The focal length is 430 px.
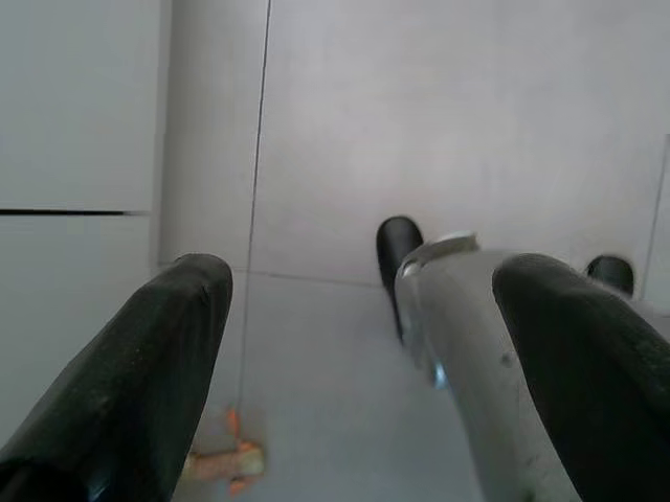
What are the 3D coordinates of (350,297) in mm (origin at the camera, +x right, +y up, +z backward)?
(17, -69, -635)

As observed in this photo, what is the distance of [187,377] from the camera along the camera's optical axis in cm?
7.6

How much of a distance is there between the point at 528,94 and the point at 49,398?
0.652m

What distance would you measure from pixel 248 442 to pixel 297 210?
365mm

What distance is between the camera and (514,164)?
0.597 meters

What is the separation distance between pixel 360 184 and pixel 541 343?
54.2cm

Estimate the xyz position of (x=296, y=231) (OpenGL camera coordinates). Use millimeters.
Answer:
(-63, 30, -627)

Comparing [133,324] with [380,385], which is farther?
[380,385]

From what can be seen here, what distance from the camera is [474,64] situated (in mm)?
585

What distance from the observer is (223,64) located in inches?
23.72

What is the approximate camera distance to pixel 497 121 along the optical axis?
1.943ft

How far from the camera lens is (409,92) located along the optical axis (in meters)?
0.595

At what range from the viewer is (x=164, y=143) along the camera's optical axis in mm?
623

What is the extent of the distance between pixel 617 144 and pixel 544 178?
4.18 inches

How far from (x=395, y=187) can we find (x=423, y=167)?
1.93 inches

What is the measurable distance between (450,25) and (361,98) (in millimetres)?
156

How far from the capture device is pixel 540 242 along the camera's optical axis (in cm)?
60.6

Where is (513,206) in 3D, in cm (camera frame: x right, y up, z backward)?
(25.0, 6.5, -60.3)

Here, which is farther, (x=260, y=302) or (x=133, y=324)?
(x=260, y=302)

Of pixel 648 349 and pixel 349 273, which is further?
pixel 349 273

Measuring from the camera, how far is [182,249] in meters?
0.642
